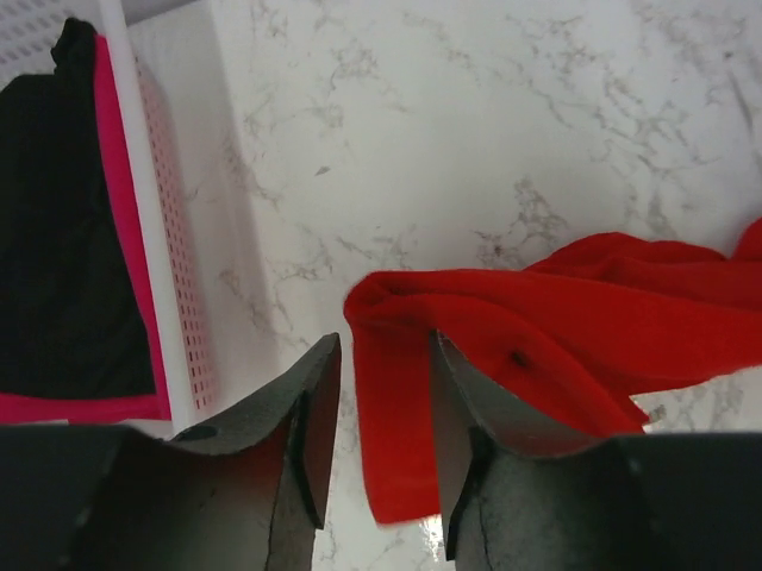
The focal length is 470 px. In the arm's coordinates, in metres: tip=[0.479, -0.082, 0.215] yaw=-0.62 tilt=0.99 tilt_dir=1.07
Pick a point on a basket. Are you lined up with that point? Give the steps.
Basket: pixel (30, 23)
Going straight down, the gripper lands at: (433, 338)
Offset right in the picture ≈ -0.264 m
Offset up in the picture ≈ 0.216 m
Picture right, in the arm's axes = (cos(yaw), sin(yaw)) = (cos(-0.62), sin(-0.62)) = (0.814, -0.581)
Picture up, in the arm's axes = (-sin(yaw), cos(yaw)) = (0.581, 0.814)
Move = offset right × picture right + offset up × picture up = -0.264 × (0.814, -0.581) + 0.216 × (0.581, 0.814) = (-0.089, 0.329) m
Goal = tip + move = (0.479, -0.082) + (-0.089, 0.329) = (0.390, 0.247) m
Distance to move = √((-0.089)² + 0.329²) = 0.341 m
Lined up (within 0.02 m)? 0.341 ≥ 0.02, so no
